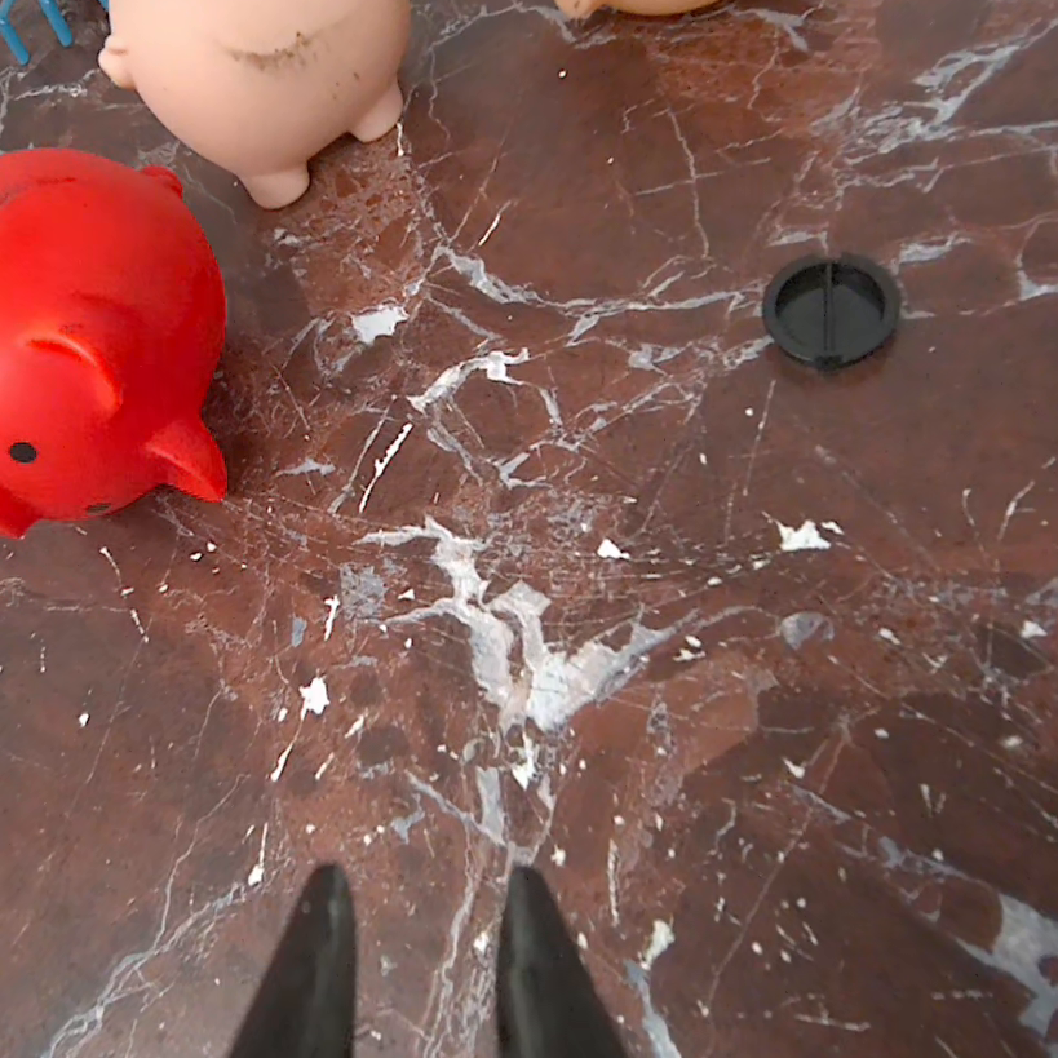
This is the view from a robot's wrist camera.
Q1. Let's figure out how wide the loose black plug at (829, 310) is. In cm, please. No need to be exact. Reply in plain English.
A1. The true width of the loose black plug at (829, 310) is 4 cm.

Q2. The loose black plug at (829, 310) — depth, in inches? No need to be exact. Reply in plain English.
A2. The distance between the lens and the loose black plug at (829, 310) is 10 in.

